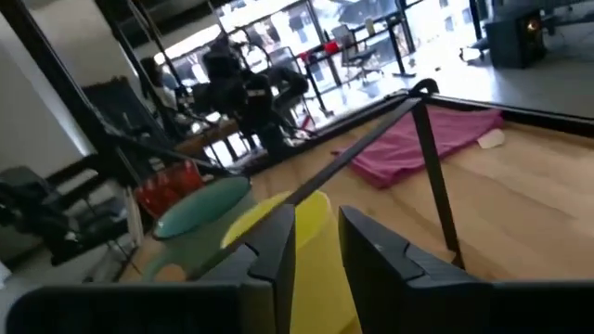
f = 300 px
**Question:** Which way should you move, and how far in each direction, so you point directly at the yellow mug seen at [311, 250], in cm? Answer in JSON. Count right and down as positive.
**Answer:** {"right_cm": -0.1, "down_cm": 5.9}

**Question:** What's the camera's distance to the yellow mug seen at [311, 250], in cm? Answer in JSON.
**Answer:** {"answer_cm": 18.8}

